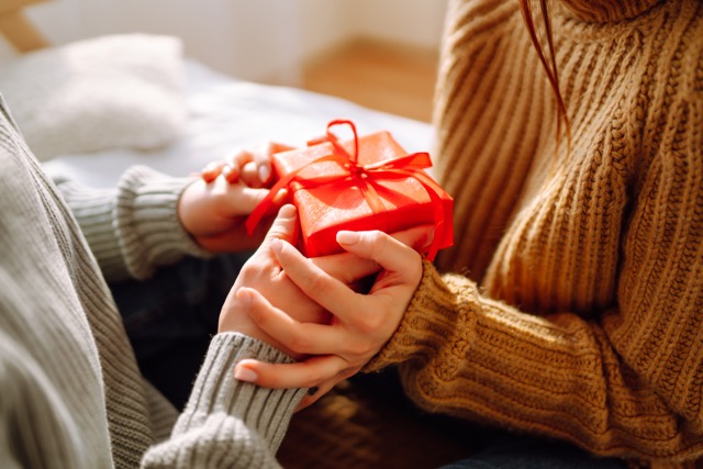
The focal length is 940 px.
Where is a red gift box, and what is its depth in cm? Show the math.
Location: (359, 191)
Edge pixels: (276, 185), (452, 200)
Apparent size = √((452 − 276)² + (200 − 185)²) = 177 px
Actual size ≈ 15.0 cm
Distance = focal length × actual size ÷ apparent size = 940 × 15.0 ÷ 177 = 79.7 cm
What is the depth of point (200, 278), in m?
0.978
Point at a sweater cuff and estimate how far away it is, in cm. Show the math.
Location: (240, 392)
Edge pixels: (203, 364), (288, 422)
Apparent size = √((288 − 203)² + (422 − 364)²) = 103 px
Actual size ≈ 7.9 cm
Distance = focal length × actual size ÷ apparent size = 940 × 7.9 ÷ 103 = 72.1 cm
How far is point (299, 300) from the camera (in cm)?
75.6
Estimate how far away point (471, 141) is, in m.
0.947
